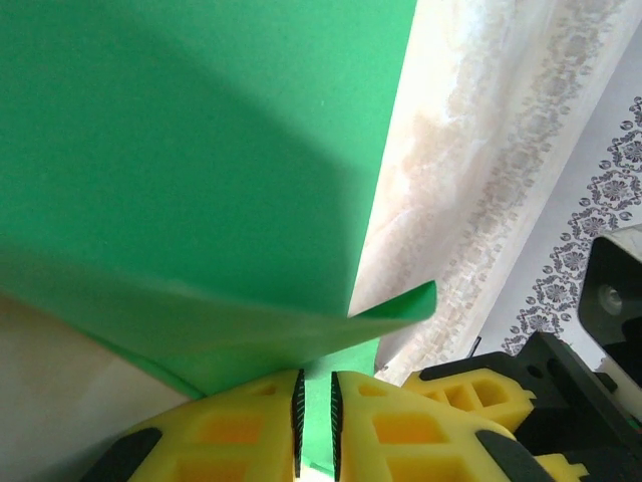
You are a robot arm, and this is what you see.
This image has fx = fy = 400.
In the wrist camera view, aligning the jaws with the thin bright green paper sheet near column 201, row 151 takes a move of 0.6 in to the left and 2.4 in up.
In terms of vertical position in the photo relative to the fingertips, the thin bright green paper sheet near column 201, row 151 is further up.
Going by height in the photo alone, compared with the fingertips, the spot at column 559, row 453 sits lower.
